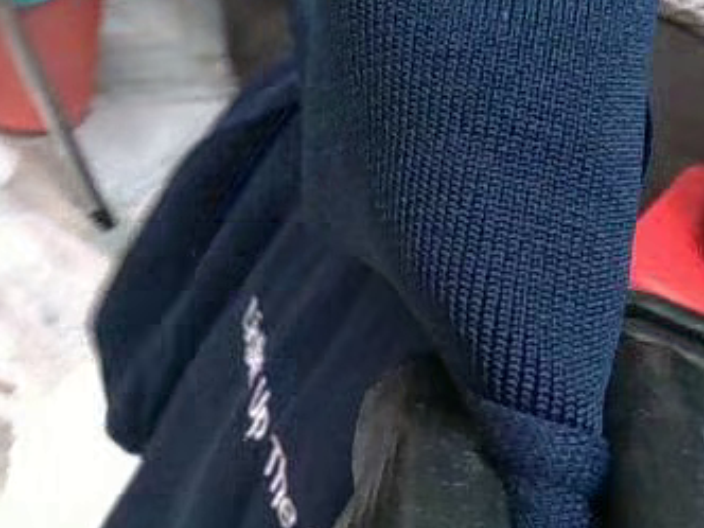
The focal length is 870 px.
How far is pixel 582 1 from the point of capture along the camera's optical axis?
0.247ft

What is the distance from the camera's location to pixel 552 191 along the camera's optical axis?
7.4 cm

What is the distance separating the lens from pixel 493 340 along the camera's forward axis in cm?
7.1

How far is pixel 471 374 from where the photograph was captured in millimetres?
71

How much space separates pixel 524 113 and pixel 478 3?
1.1 centimetres

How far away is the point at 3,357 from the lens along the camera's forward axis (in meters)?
1.029

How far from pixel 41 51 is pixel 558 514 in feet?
4.065

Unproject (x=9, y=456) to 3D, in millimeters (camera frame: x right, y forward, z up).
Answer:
(-359, 947, -206)

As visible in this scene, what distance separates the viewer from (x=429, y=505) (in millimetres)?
62

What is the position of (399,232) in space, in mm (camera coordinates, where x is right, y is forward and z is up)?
(4, 77, 3)

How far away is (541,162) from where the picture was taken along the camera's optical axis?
74 mm

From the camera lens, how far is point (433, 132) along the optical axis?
0.250 feet

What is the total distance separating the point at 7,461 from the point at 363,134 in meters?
0.961

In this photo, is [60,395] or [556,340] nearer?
[556,340]

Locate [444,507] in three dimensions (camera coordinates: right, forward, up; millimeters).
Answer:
(7, 62, -18)

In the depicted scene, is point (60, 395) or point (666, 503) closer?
point (666, 503)

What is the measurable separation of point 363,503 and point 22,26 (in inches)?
44.84

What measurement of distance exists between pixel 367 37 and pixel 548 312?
0.099 ft

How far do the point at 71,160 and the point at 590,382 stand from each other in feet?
3.780

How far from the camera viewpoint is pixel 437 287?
74 mm

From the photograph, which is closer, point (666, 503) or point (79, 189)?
point (666, 503)
